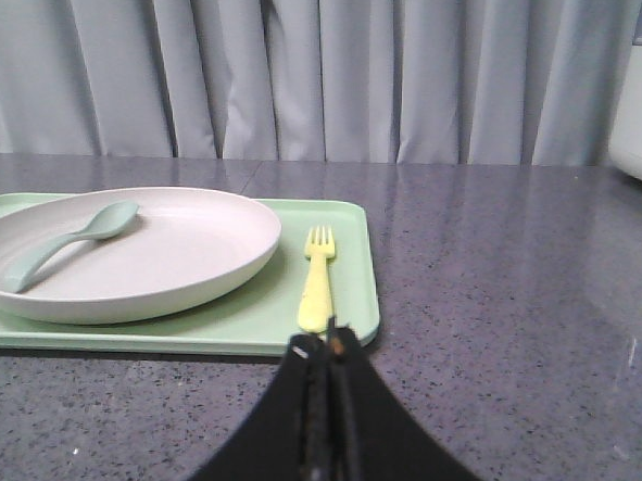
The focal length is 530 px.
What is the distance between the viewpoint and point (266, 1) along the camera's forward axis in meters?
0.708

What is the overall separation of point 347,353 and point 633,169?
625mm

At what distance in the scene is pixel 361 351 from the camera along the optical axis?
103 millimetres

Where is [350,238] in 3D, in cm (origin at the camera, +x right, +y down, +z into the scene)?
(2.6, -0.2, 47.0)

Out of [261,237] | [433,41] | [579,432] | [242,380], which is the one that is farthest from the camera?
[433,41]

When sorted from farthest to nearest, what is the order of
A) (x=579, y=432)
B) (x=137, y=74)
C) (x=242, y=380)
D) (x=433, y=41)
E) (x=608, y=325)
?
1. (x=137, y=74)
2. (x=433, y=41)
3. (x=608, y=325)
4. (x=242, y=380)
5. (x=579, y=432)

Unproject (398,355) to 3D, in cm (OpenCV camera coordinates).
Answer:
(4.4, 6.6, 30.9)

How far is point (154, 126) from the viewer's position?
0.764m

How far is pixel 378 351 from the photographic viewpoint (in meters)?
0.313

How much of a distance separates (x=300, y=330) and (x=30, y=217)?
258mm

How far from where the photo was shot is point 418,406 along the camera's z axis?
0.885 ft

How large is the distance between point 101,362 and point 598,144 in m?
0.680

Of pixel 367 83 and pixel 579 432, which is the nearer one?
pixel 579 432

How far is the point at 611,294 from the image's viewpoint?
1.260 feet

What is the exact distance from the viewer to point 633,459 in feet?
0.789

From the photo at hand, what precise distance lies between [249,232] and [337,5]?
37.7 centimetres

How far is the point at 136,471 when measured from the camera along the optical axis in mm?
229

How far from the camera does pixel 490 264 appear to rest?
1.404 ft

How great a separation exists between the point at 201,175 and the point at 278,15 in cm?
24.1

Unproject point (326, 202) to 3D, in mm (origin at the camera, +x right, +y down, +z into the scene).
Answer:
(5, -38, 528)

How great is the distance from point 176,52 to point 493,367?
1.985 ft

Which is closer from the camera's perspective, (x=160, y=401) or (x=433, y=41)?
(x=160, y=401)

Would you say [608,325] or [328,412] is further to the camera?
[608,325]
